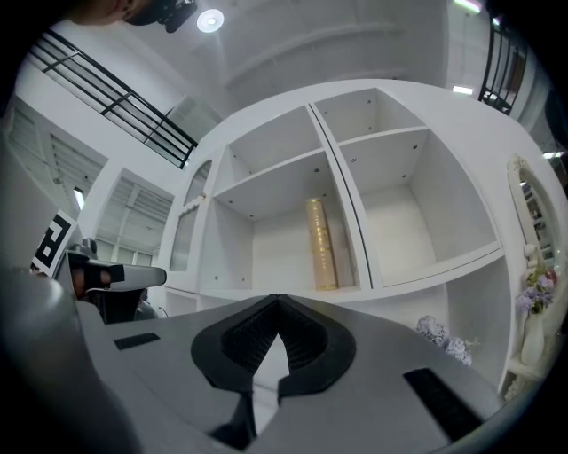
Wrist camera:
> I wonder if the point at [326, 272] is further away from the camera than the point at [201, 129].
nope
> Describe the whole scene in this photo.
A wide, fisheye view from a gripper looks up at a white cabinet with mostly empty compartments, one of which holds a tall gold-coloured object. To the right are an ornate white-framed mirror and a white vase of flowers. Black railings and bright ceiling lights can be seen higher up in the room.
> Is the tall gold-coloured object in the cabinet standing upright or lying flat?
Standing upright.
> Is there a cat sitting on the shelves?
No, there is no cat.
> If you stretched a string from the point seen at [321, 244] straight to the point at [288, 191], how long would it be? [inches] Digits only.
8.8
